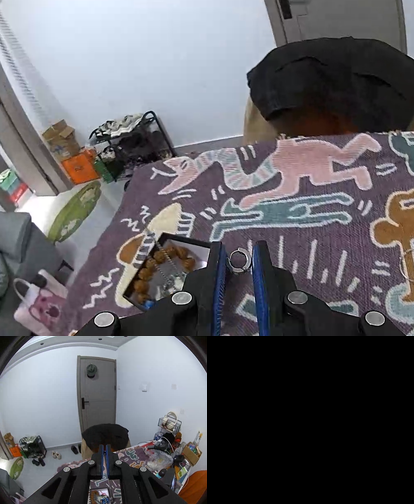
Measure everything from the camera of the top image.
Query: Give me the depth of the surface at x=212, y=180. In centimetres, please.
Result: Approx. 52.0 centimetres.
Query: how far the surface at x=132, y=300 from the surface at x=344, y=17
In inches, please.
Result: Approx. 67.0 inches.
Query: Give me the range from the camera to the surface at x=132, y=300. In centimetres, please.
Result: Approx. 28.3 centimetres.
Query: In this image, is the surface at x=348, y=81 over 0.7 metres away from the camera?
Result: No.
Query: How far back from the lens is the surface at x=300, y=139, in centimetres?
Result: Approx. 45.6 centimetres.
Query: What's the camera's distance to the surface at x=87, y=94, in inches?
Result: Approx. 79.8 inches.
